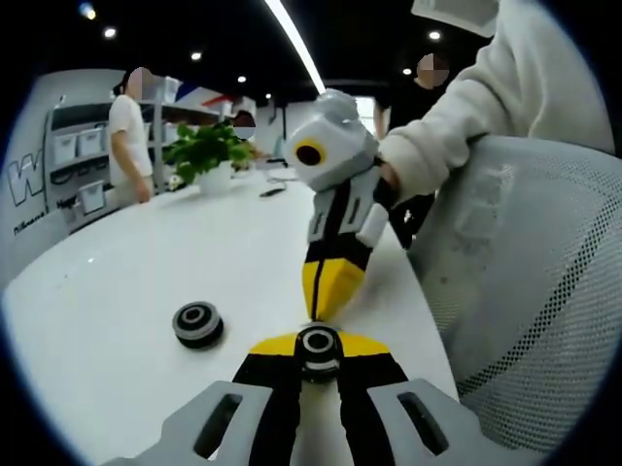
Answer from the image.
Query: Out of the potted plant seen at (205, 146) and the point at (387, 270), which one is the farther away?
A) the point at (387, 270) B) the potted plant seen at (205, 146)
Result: B
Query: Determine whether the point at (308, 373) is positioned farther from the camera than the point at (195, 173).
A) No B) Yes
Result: A
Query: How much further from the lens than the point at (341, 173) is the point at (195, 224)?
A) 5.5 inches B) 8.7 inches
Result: B
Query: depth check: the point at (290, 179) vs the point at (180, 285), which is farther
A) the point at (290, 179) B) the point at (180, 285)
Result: A
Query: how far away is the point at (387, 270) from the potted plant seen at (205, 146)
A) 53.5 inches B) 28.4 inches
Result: B
